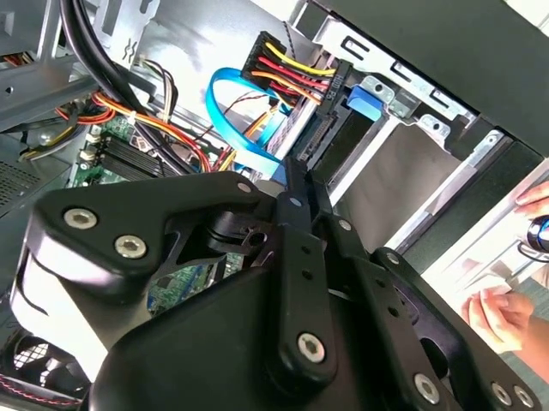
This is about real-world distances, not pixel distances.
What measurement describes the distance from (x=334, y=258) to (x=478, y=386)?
0.166 feet

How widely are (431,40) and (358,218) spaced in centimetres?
17.4

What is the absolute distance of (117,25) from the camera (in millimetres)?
238

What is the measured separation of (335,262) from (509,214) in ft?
1.16

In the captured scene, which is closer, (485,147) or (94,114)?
(485,147)

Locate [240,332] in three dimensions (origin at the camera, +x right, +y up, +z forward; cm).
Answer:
(-0.7, -2.6, 6.9)

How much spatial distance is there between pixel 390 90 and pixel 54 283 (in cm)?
15.1

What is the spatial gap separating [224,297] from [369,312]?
3.5 centimetres

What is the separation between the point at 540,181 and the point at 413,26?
1.014 feet

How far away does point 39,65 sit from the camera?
201 millimetres

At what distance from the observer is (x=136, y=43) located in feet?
0.80

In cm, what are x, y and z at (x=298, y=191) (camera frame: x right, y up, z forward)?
(1.0, 0.5, 13.6)

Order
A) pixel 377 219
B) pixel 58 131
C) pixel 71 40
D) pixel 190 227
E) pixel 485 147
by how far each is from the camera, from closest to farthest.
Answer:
pixel 190 227
pixel 485 147
pixel 71 40
pixel 377 219
pixel 58 131

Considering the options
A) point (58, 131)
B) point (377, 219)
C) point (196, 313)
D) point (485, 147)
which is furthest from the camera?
point (58, 131)

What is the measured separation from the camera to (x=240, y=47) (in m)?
0.29

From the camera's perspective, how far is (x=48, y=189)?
329 mm

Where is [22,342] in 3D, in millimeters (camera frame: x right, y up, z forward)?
(-246, -136, 329)

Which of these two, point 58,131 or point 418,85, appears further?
point 58,131

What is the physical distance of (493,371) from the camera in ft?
0.27

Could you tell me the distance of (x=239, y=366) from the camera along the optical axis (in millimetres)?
62

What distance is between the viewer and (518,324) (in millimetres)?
398

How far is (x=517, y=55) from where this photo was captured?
0.444 feet

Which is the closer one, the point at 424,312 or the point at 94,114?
the point at 424,312
